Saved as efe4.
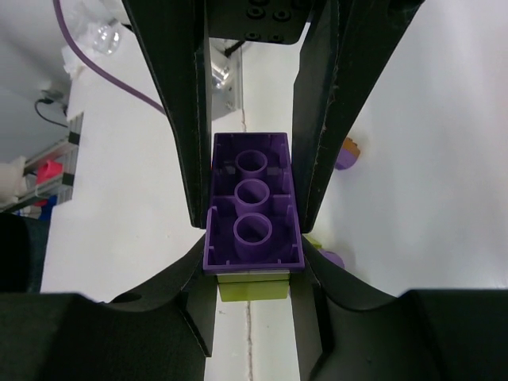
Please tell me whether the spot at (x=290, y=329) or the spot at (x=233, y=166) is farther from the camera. the spot at (x=290, y=329)
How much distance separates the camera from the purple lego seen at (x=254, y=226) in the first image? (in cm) approx. 11.2 cm
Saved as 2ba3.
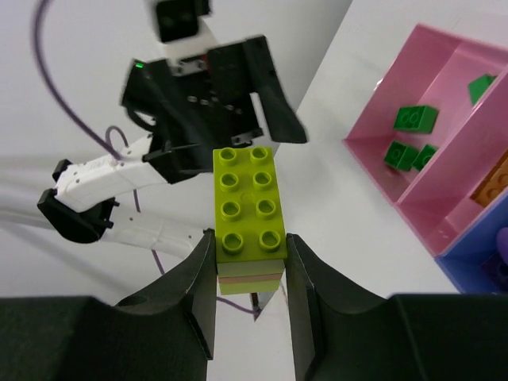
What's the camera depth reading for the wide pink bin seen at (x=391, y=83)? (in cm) approx. 40.0 cm
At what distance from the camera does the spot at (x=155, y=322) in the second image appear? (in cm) approx. 5.2 cm
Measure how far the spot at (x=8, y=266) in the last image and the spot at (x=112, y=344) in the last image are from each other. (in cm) approx. 136.3 cm
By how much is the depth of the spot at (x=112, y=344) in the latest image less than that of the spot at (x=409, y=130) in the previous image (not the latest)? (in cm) 27.9 cm
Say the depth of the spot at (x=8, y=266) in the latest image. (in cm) approx. 107.9 cm
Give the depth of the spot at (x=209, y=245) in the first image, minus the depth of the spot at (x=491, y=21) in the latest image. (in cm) -25.3 cm
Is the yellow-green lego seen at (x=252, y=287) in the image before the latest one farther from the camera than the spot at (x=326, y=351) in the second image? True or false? true
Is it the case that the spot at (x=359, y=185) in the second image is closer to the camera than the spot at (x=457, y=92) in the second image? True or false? false
